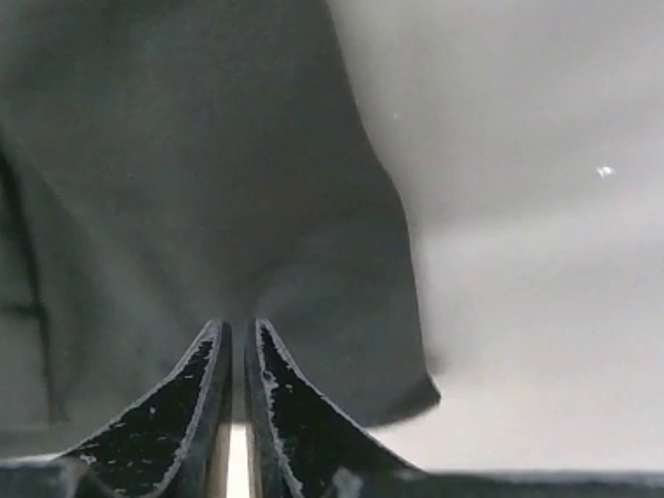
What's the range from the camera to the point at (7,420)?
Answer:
The point at (7,420) sits about 17 cm away.
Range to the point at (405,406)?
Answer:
Roughly 20 cm from the viewpoint.
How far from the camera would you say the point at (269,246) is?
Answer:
Depth: 16 cm.
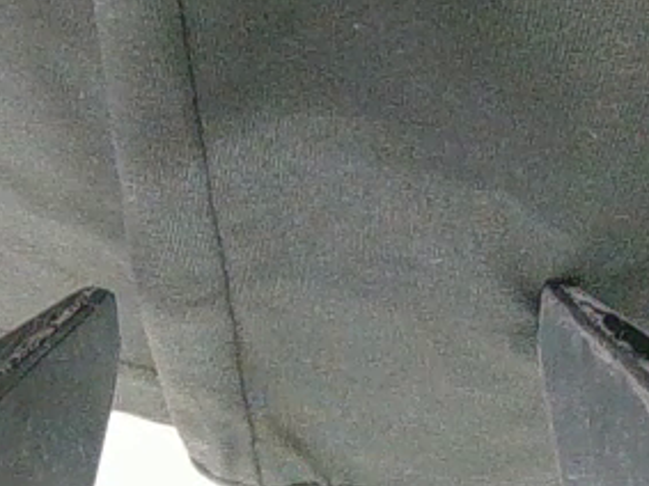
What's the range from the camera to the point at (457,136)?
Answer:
The point at (457,136) sits about 13 cm away.
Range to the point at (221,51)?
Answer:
Roughly 13 cm from the viewpoint.
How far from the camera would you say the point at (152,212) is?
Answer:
Depth: 15 cm.
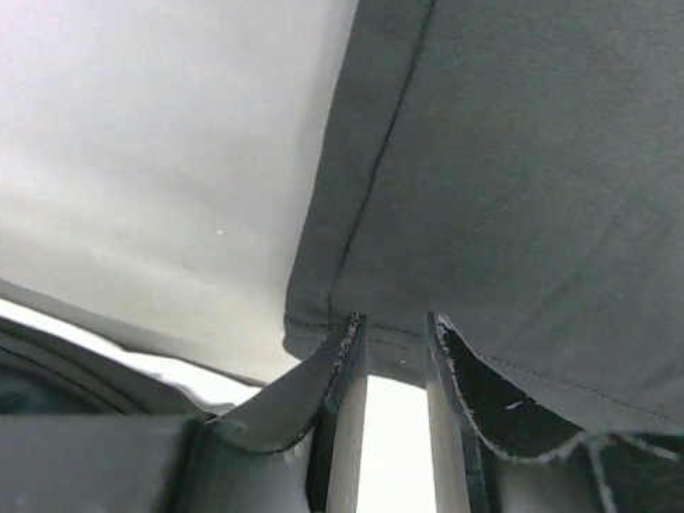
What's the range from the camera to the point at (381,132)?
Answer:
The point at (381,132) sits about 12 cm away.
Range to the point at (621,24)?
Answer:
Roughly 9 cm from the viewpoint.
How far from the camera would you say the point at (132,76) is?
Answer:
Depth: 13 cm.
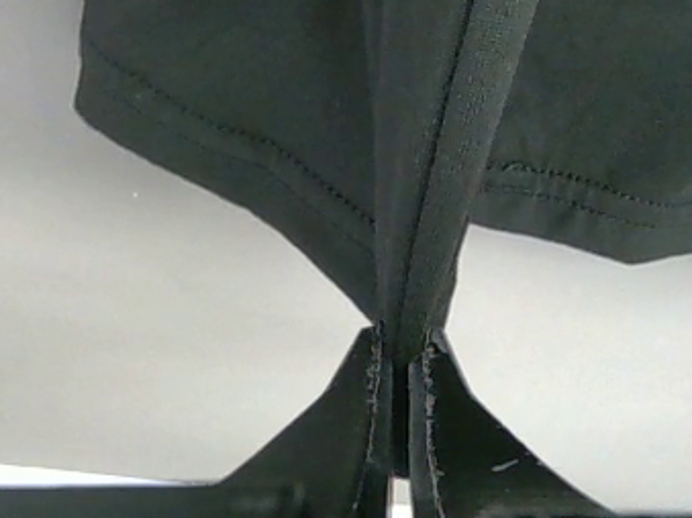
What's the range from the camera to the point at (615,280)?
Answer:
The point at (615,280) sits about 24 cm away.
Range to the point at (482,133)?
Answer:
Roughly 12 cm from the viewpoint.
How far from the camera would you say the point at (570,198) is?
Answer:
Depth: 19 cm.
